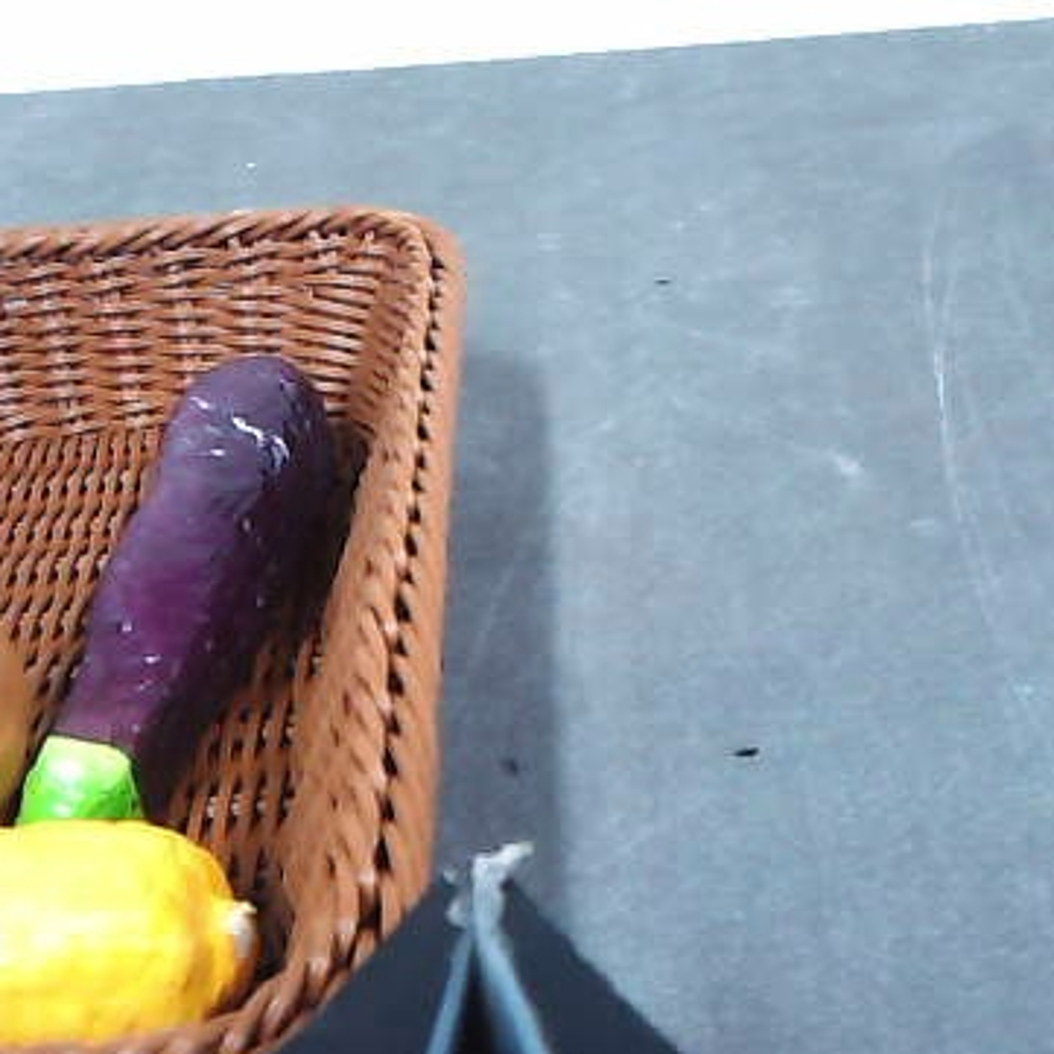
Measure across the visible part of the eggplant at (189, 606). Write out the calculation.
Physical size ≈ 3.8 cm
Edge pixels: (103, 569), (264, 639)
Size in the image = √((264 − 103)² + (639 − 569)²) = 176 px
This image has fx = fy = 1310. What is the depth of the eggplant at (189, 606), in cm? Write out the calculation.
Depth = focal length × physical size / size in the image = 1310 × 3.8 / 176 = 28.3 cm
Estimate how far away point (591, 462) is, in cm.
38.4
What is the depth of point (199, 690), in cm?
27.2
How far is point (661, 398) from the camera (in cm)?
40.7
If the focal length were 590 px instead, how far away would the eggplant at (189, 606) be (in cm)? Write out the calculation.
Depth = focal length × physical size / size in the image = 590 × 3.8 / 176 = 12.7 cm
